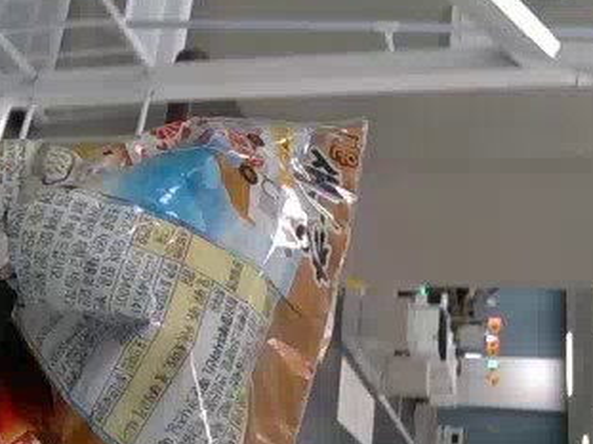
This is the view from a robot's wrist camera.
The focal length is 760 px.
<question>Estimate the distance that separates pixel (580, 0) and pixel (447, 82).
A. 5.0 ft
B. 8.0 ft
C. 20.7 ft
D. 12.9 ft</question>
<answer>A.</answer>
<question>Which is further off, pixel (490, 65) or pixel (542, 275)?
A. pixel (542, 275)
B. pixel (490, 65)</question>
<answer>A.</answer>
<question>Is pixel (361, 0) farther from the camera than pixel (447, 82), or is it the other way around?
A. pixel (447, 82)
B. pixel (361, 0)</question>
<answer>B.</answer>
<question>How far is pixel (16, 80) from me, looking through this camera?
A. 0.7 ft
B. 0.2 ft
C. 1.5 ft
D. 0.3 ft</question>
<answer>C.</answer>
